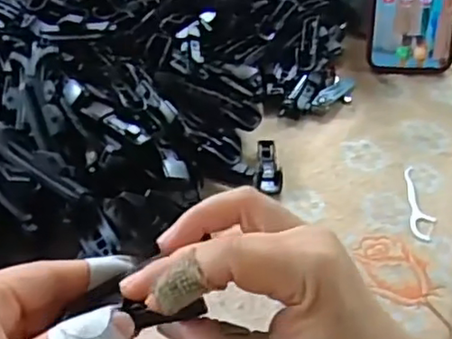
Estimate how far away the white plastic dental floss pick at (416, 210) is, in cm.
42.7
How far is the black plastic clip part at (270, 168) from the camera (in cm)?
44.0
